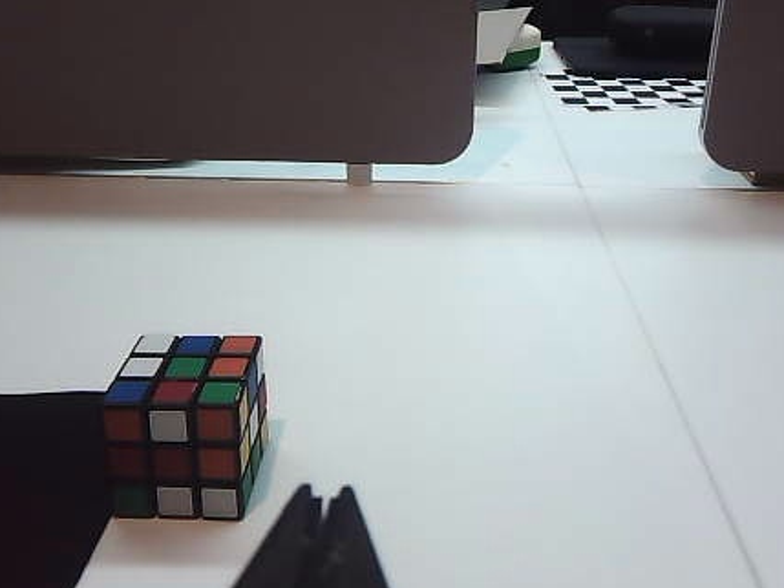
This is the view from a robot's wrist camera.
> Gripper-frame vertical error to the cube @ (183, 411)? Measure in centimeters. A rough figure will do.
Shift 17 cm down.
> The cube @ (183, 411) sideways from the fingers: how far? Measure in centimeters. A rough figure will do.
About 9 cm left, I think.
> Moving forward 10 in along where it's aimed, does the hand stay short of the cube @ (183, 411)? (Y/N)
N.
